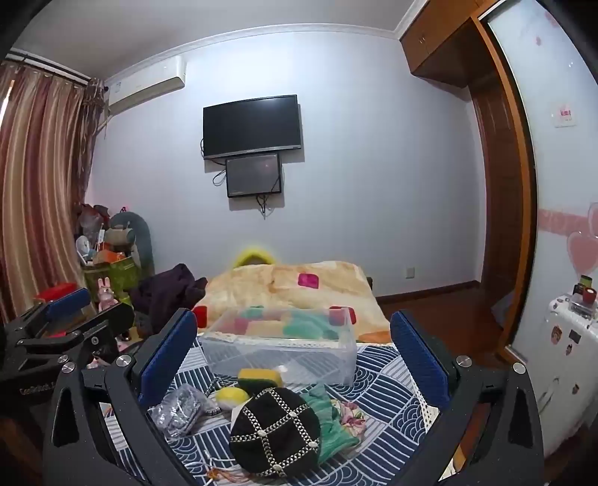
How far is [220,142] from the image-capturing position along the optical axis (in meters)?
1.49

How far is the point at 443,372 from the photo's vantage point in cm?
6.3

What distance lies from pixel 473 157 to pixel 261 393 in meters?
2.40

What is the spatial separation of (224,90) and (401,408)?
6.723 feet

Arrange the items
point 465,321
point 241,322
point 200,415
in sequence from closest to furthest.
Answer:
point 200,415, point 241,322, point 465,321

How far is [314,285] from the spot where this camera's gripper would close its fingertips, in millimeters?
780

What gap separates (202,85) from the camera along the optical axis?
1451 millimetres

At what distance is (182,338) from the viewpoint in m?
0.10

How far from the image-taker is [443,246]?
172.4 cm

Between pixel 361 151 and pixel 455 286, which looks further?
pixel 455 286

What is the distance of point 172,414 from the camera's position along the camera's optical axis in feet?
0.74

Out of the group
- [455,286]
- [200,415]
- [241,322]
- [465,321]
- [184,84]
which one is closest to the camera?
[200,415]

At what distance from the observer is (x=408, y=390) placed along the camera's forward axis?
0.27m

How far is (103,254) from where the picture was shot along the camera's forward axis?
123.9 cm

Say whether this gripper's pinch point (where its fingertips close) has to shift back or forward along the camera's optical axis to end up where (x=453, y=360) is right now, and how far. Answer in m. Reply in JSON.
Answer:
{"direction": "back", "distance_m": 0.063}

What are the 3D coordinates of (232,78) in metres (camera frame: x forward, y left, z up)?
(1.445, 0.486, 1.373)

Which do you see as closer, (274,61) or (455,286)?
(274,61)

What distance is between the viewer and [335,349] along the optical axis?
1.007 ft

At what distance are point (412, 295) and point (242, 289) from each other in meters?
1.56

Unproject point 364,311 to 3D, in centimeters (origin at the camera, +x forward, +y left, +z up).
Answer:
(71.7, -23.4, -20.4)

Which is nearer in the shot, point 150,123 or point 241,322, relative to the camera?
point 241,322

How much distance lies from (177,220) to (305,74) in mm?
1546

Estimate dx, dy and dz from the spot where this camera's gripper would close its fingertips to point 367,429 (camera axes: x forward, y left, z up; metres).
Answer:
(0.093, -0.096, -0.199)

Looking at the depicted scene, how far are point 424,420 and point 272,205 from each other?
5.192ft

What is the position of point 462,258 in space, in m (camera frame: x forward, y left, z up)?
(1.748, -1.591, -0.086)

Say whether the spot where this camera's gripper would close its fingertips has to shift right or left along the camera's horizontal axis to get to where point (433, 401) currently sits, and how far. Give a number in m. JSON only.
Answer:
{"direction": "right", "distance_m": 0.054}

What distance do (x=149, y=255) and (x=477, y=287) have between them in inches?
119.16
